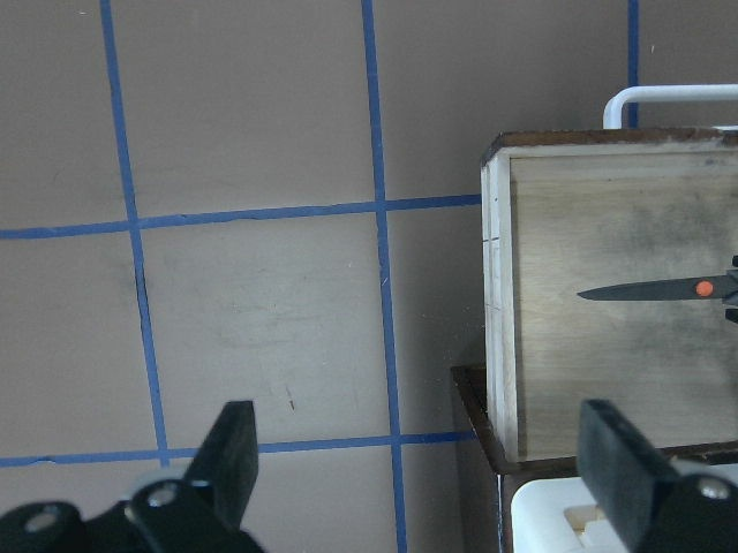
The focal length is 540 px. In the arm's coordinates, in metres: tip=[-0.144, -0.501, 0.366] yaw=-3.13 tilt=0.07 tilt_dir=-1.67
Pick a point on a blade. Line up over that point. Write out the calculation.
Blade: pixel (680, 288)
Where the gripper would land: (396, 265)
Offset right in the image ≈ 0.195 m
Offset up in the image ≈ -0.002 m
Image right, in the arm's axes = (cos(yaw), sin(yaw)) = (cos(-3.13), sin(-3.13)) = (-1.000, -0.012)
Image up, in the arm's axes = (-sin(yaw), cos(yaw)) = (0.012, -1.000)
Move = offset right × image right + offset up × image up = 0.195 × (-1.000, -0.012) + (-0.002) × (0.012, -1.000) = (-0.195, 0.000) m
New position = tip + move = (-0.144, -0.501) + (-0.195, 0.000) = (-0.339, -0.501) m
Length of the move = √((-0.195)² + 0.000²) = 0.195 m
Lined up before moving (within 0.02 m)? 0.195 ≥ 0.02, so no
